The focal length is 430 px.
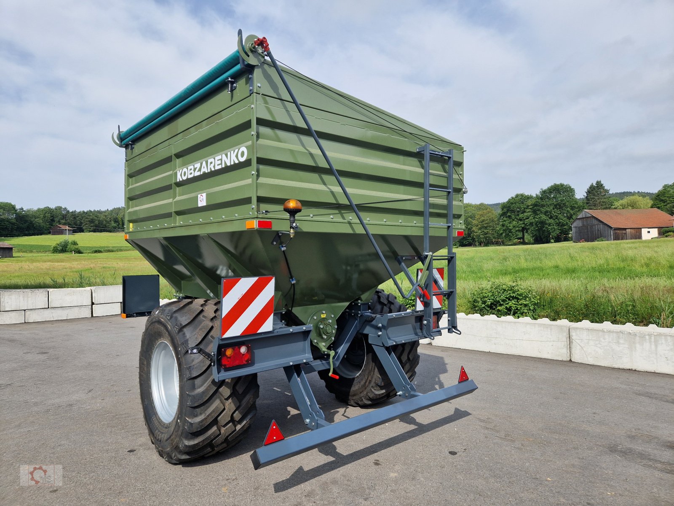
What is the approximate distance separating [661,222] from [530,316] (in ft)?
246

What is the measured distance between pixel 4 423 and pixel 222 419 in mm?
2798

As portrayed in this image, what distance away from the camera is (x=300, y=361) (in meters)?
3.54

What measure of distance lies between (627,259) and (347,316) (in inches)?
613

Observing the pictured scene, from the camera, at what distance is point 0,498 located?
2934 mm

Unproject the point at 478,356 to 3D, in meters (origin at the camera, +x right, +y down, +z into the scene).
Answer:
(2.41, 1.75, 7.22)

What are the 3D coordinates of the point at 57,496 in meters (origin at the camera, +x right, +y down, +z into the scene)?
(-1.95, 1.69, 2.96)

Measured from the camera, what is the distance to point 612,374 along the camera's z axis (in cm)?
593

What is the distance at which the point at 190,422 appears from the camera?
3.23 m

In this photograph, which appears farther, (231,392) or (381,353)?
(381,353)

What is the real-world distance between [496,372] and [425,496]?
3661mm

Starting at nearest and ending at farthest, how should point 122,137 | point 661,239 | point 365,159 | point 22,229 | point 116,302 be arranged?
point 365,159, point 122,137, point 116,302, point 22,229, point 661,239

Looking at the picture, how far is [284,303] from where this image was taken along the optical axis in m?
3.92

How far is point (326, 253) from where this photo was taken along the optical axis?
3.80 metres

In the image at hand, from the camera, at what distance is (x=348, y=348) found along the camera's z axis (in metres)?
4.73

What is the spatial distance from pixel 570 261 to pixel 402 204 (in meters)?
16.8

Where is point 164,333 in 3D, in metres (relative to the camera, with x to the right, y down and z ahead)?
(-1.49, 0.69, 3.67)

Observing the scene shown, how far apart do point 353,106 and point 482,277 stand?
1241cm

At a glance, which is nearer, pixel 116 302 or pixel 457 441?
pixel 457 441

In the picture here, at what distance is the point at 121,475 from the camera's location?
3.27 meters

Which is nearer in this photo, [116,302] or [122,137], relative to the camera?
[122,137]

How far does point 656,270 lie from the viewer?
1268 centimetres

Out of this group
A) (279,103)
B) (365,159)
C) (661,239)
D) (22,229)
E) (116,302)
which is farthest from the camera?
(661,239)
